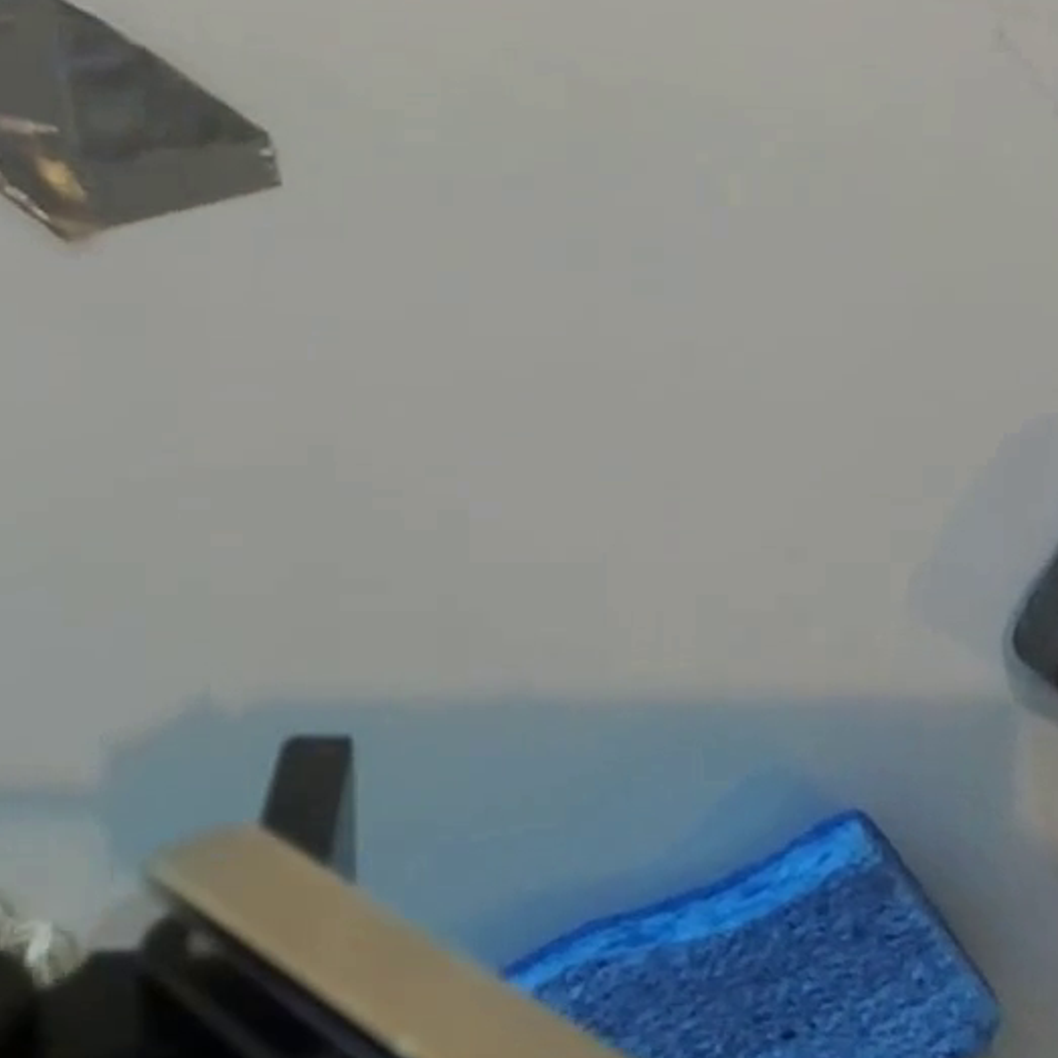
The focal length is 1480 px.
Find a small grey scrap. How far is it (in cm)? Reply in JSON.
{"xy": [75, 114], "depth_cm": 28.6}
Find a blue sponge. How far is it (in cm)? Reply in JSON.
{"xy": [794, 984], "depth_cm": 32.4}
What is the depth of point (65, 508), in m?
0.310
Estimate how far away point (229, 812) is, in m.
0.330
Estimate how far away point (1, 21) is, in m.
0.281
